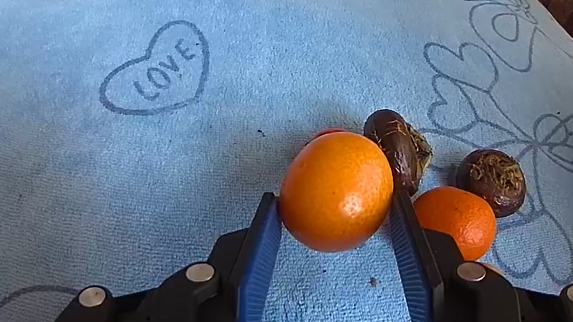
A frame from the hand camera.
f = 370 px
Query: Before the grasp: does the round orange fruit @ (337, 186) fit within a 2 centimetres grip aperture?
[A] Yes [B] No
Result: B
